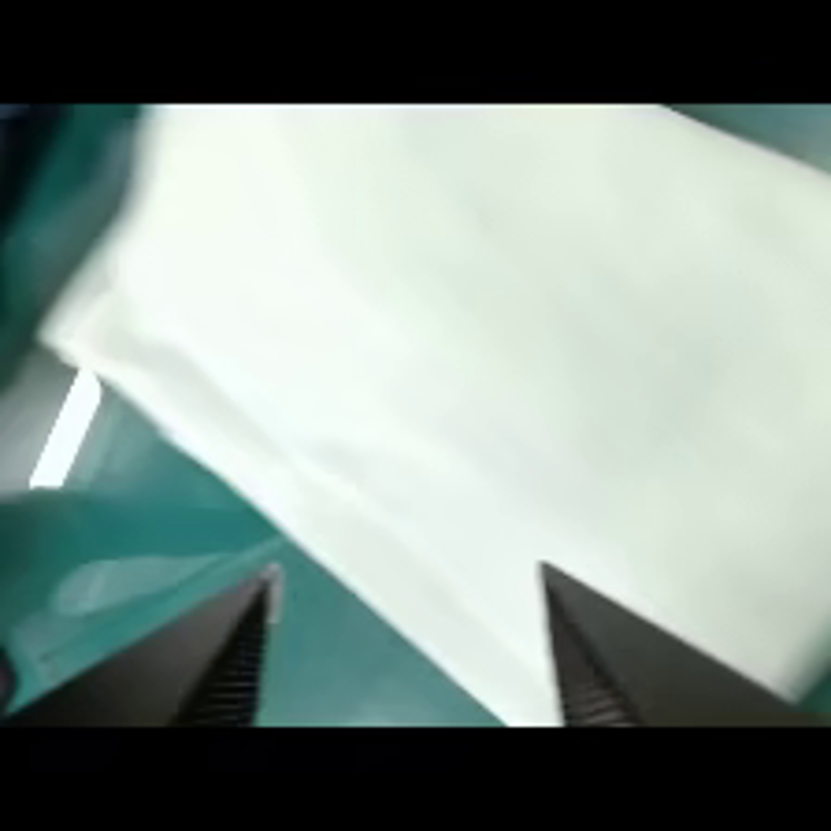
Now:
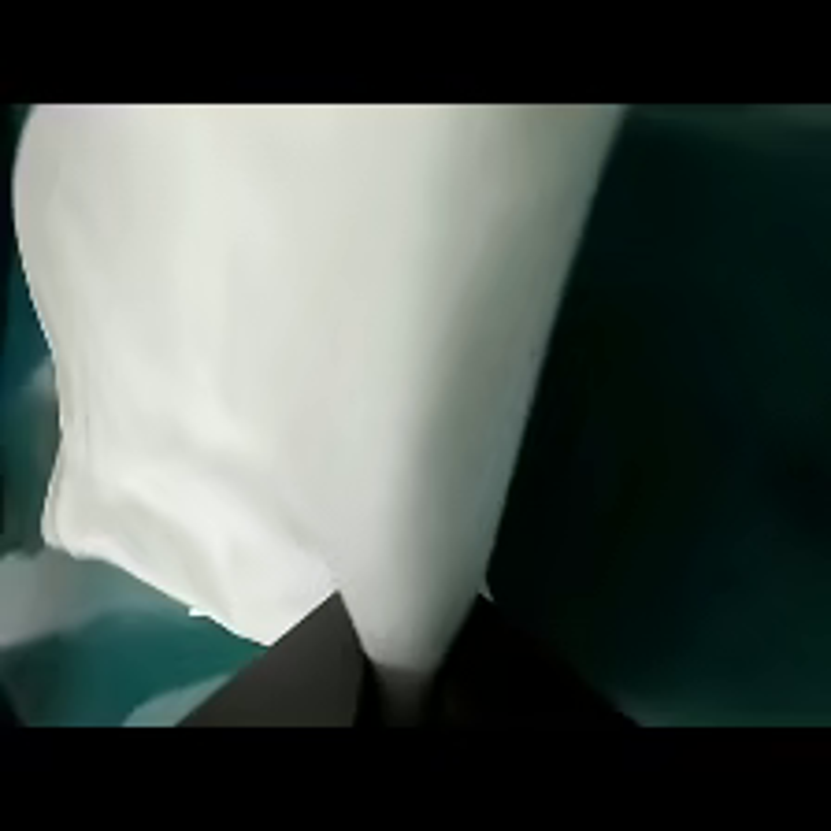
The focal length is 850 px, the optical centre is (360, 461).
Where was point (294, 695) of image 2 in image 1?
on the gripper
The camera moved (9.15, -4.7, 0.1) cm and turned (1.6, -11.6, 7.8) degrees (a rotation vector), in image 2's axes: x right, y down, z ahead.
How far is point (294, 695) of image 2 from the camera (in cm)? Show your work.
Same point in image 1: it moves with the camera, so can't triangulate
Depth by eye ≈ 11.1 cm
